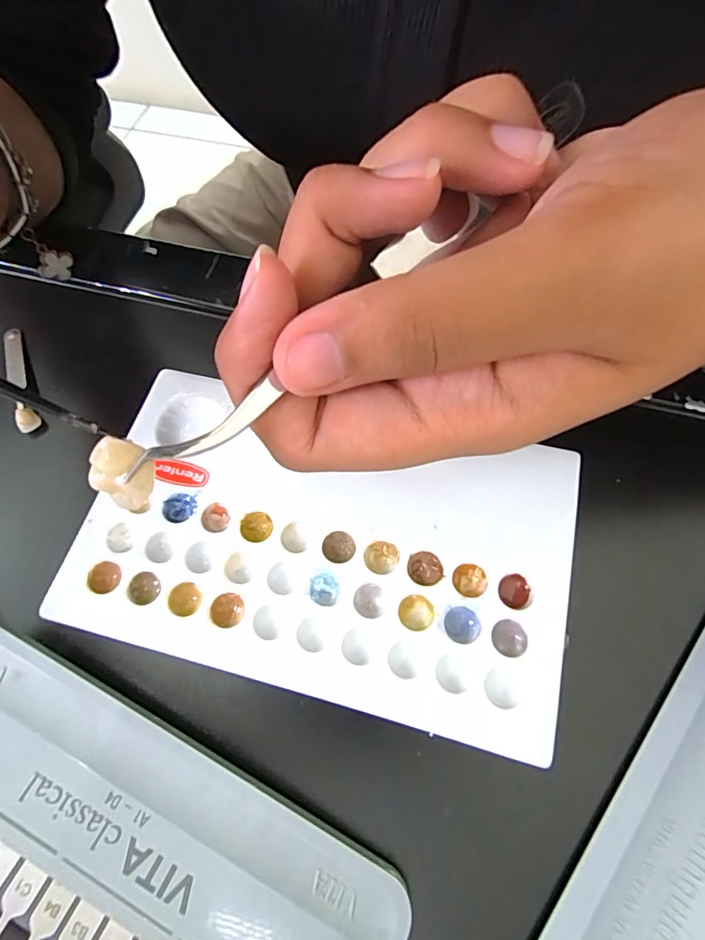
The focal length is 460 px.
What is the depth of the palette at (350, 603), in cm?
14.7
